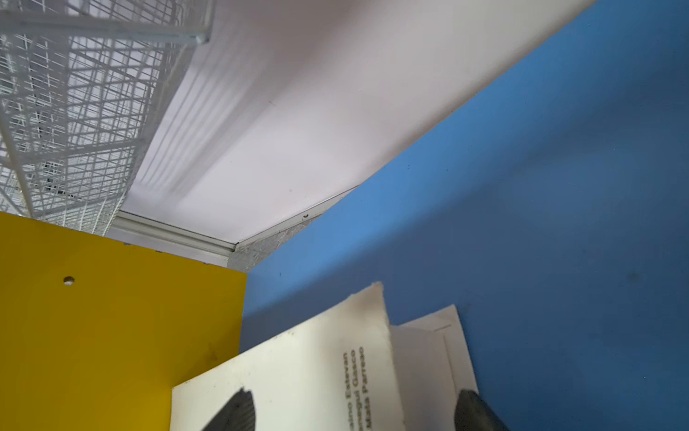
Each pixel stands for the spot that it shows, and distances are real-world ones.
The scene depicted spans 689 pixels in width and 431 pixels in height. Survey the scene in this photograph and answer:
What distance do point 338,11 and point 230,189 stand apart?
1.248 feet

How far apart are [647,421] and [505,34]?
0.898ft

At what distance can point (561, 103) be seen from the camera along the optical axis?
4.82 inches

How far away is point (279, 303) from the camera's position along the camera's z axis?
0.802ft

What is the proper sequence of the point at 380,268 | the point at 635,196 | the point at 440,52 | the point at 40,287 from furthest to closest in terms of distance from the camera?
1. the point at 440,52
2. the point at 40,287
3. the point at 380,268
4. the point at 635,196

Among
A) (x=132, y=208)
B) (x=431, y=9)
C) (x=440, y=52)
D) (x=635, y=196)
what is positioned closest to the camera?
(x=635, y=196)

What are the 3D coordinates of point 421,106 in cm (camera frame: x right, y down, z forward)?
(8.5, -11.0, 34.5)

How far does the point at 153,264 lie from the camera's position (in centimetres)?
26.2

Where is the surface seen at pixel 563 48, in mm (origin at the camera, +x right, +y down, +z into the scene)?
(90, -64, 129)

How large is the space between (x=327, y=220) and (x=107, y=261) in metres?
0.172

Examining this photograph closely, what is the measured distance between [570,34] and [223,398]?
0.225m

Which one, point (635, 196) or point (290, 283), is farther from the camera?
point (290, 283)

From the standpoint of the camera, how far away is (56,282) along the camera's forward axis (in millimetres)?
219

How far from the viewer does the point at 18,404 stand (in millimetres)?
184

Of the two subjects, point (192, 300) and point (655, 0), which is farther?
point (192, 300)

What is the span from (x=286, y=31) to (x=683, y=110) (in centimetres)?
28.2

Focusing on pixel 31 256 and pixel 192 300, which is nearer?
pixel 31 256

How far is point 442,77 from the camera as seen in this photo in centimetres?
30.9

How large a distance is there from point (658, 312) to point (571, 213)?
0.036 m

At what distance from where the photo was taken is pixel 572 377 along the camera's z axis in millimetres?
92

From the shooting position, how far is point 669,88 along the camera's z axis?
0.097 metres

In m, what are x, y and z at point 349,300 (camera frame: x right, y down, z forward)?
(0.002, 0.027, 0.105)

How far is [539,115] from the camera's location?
0.128 metres
